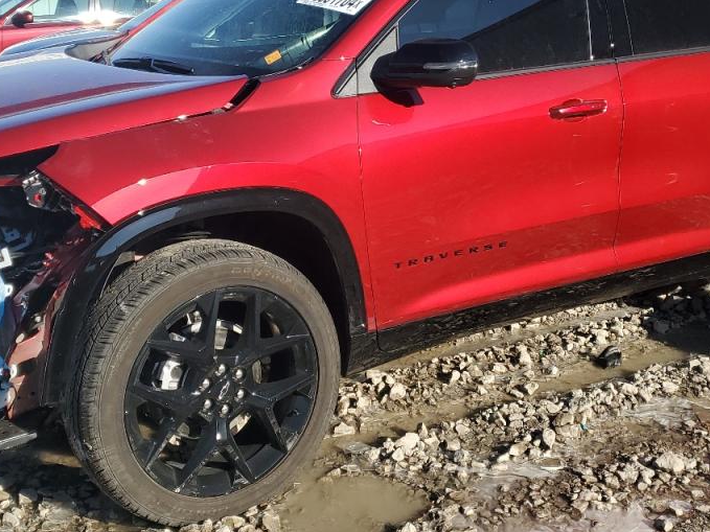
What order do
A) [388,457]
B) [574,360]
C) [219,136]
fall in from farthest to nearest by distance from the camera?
[574,360], [388,457], [219,136]

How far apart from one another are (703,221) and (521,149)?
41.9 inches

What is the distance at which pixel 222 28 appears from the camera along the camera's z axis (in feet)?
12.5

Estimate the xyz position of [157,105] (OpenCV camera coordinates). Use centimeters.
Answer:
(-59, -48, 303)

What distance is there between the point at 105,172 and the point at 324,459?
53.7 inches

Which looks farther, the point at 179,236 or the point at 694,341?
the point at 694,341

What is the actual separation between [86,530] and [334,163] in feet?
4.49

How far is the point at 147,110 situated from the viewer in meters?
3.01

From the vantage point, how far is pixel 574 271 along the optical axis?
3.84 m

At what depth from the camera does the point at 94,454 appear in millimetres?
2936

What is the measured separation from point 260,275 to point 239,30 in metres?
1.10

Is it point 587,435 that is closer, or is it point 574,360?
point 587,435

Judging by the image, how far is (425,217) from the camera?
3397 millimetres

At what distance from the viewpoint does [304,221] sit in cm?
320

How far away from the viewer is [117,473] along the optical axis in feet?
9.77

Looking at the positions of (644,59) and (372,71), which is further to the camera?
(644,59)

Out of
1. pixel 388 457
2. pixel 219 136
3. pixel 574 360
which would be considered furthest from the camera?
pixel 574 360

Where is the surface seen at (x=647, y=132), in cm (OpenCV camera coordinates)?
(111, -51, 384)

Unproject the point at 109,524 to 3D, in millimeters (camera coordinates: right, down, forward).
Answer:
(-766, 802, 3232)

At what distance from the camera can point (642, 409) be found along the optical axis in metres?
4.03

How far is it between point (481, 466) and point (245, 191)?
1.30 meters

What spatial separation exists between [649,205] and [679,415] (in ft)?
2.69

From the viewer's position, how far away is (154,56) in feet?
12.4
